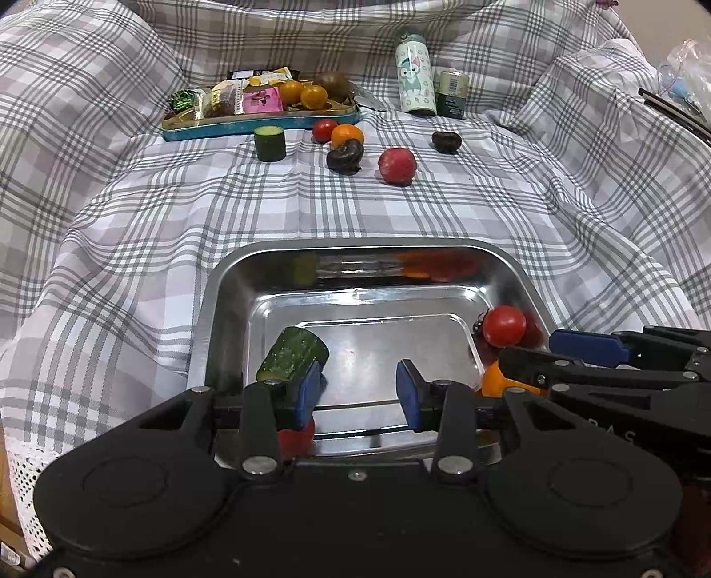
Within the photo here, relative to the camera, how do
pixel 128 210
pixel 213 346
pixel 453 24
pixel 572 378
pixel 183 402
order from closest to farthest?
1. pixel 183 402
2. pixel 572 378
3. pixel 213 346
4. pixel 128 210
5. pixel 453 24

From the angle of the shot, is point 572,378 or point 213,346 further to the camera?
point 213,346

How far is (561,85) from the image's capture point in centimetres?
44.4

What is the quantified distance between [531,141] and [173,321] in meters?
0.659

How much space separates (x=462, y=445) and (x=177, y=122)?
51.3 centimetres

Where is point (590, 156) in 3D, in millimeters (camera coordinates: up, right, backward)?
(215, 376, -407)

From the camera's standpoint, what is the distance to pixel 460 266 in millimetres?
283

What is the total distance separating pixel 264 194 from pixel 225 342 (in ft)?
0.571

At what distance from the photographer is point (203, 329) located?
20.0cm

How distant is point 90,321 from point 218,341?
88 millimetres

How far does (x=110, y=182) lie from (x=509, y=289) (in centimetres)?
47.6

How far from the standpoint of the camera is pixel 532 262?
314 mm

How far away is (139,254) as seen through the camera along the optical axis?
248 mm

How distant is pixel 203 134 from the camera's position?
1.328 feet

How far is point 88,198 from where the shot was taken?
31.6cm

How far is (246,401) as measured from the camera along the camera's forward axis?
0.285 feet

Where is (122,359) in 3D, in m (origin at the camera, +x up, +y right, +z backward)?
(-0.039, -0.134, -0.150)

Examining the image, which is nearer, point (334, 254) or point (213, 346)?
point (213, 346)

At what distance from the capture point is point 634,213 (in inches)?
12.28

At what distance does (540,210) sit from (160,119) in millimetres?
586

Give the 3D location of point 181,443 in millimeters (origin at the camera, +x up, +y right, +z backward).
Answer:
(-34, -40, -60)

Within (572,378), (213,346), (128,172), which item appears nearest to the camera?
(572,378)

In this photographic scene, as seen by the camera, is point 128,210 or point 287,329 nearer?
point 287,329
